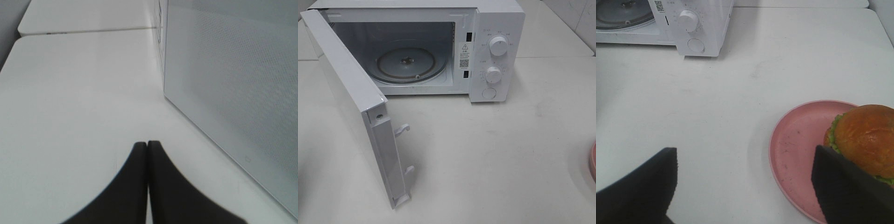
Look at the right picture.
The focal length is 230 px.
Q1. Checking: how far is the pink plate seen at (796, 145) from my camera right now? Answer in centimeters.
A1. 38.6 cm

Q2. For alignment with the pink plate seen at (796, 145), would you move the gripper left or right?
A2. right

